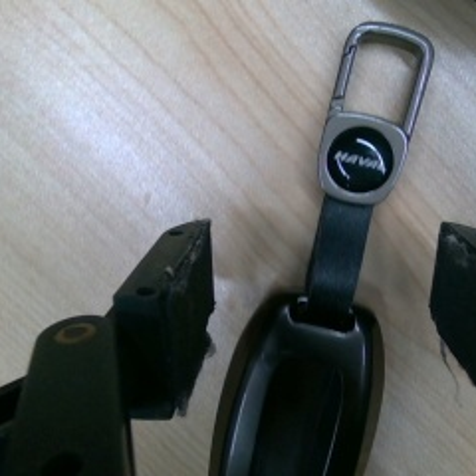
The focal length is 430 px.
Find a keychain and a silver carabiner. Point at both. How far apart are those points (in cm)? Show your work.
Keychain: pixel (302, 391), depth ≈ 10.5 cm
Silver carabiner: pixel (363, 145), depth ≈ 10.1 cm
Offset across the image ≈ 6.1 cm
Depth offset = 10.5 - 10.1 = 0.4 cm
Distance = sqrt(offset across the image^2 + depth offset^2) = sqrt(6.1^2 + 0.4^2) = 6.1 cm
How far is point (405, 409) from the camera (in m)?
0.12
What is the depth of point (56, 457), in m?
0.05
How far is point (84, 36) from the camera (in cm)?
10.9
